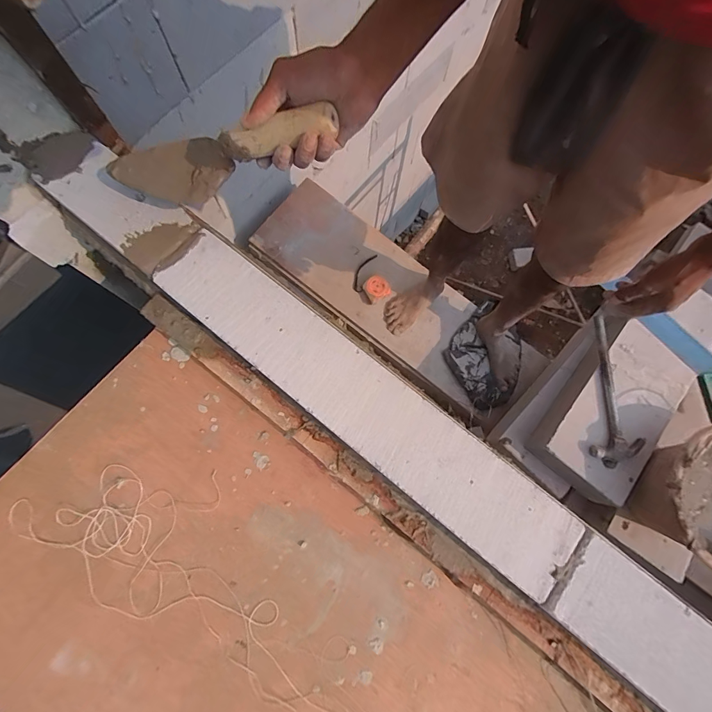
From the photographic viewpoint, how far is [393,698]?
471 millimetres

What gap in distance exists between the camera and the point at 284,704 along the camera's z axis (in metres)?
0.466

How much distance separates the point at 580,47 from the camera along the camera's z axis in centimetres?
40.6

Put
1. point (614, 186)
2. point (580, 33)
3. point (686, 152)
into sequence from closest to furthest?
point (580, 33) < point (686, 152) < point (614, 186)

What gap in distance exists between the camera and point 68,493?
496 millimetres

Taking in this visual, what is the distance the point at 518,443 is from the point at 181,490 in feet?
2.557

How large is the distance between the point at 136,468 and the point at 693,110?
0.815m

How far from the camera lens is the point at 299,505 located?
1.704 feet

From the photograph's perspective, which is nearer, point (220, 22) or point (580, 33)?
point (580, 33)

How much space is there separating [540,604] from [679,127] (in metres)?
0.565

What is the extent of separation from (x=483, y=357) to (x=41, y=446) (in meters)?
1.076

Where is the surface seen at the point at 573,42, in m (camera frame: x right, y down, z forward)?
(0.242, -0.350, 0.407)

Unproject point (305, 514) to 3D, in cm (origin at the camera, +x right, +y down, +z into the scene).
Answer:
(-7.1, 21.9, 51.7)

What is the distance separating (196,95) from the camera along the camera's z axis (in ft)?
2.715

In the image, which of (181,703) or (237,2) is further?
(237,2)

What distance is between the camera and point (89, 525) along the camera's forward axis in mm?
492

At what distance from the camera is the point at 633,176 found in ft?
1.650

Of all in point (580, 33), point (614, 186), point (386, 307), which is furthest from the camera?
point (386, 307)

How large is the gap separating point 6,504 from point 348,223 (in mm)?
1073

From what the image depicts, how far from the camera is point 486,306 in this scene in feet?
4.135

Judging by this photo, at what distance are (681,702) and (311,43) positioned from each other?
1434 millimetres

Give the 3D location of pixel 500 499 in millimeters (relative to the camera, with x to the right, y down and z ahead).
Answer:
(165, 163, 429)

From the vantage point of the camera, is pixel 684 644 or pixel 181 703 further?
pixel 181 703
